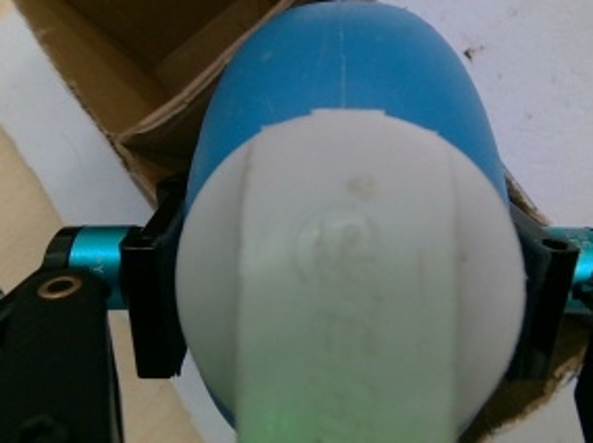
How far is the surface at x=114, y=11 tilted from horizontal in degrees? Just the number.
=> 90
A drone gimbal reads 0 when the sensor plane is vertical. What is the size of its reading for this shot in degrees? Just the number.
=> 82
